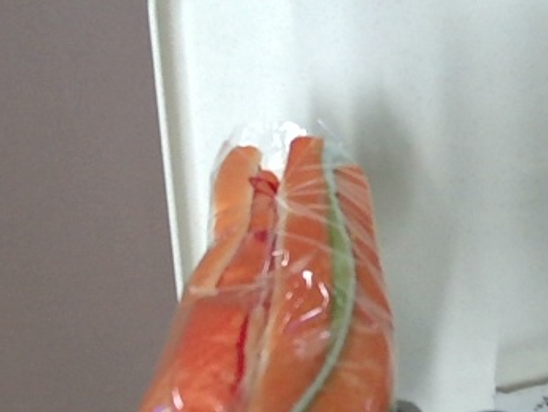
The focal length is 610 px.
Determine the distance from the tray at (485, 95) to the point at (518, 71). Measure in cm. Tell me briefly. Straight line: 1.6 cm.
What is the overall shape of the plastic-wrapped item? Long and blocky
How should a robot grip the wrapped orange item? Grip it gently by its sides so that it isn't crushed and the wrap doesn't tear.
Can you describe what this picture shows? An orange, food-like item with a green strip, wrapped in clear plastic, is seen over a white tray-like surface beside a plain brownish-grey area.
